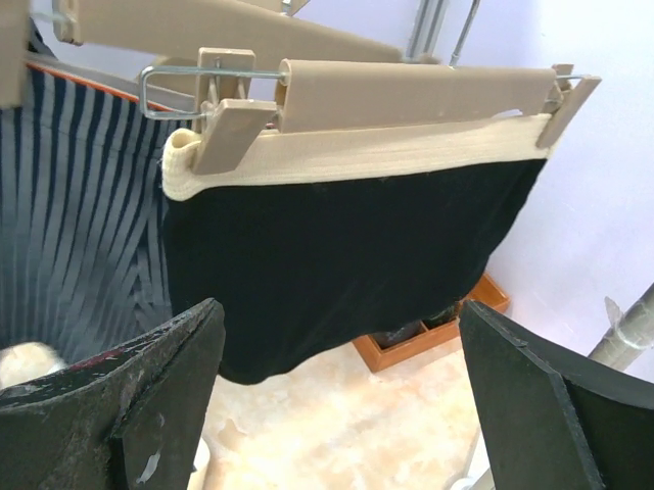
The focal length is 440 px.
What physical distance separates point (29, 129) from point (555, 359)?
235 mm

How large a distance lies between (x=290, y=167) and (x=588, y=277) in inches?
20.28

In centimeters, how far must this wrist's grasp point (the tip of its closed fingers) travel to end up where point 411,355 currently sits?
52.7

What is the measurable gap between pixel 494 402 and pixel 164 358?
83mm

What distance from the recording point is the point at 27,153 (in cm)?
21.6

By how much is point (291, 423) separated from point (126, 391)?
1.668 feet

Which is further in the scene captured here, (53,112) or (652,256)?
(652,256)

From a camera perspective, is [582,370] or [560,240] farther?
[560,240]

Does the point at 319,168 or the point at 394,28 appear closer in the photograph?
the point at 319,168

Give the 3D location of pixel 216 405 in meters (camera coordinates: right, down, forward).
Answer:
(-0.137, 0.200, 0.557)

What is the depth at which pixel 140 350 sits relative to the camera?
100 mm

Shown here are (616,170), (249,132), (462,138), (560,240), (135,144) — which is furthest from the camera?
(560,240)

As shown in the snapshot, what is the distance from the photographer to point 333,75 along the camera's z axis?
0.195m

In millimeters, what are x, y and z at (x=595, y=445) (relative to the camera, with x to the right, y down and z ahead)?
(43, 32, 66)

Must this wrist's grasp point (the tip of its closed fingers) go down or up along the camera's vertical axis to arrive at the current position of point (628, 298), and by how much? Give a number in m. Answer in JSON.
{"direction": "down", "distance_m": 0.046}

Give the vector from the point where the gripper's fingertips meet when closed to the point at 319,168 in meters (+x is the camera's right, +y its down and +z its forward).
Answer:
(-0.010, -0.061, 0.084)

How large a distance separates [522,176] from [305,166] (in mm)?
169

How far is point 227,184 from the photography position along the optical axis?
223 mm

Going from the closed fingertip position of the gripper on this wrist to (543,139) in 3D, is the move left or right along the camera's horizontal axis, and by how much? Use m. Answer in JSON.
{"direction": "right", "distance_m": 0.138}

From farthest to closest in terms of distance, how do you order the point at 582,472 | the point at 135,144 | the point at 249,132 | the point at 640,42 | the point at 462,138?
the point at 640,42, the point at 462,138, the point at 135,144, the point at 249,132, the point at 582,472

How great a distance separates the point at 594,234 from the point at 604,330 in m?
0.132

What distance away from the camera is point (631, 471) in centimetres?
5.8

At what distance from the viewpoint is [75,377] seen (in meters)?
0.085

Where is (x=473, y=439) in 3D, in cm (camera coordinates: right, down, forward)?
(19.6, 25.9, 57.2)

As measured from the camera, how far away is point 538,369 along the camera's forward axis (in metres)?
0.086

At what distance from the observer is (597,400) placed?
0.066 m

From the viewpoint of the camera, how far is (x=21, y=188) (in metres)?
0.223
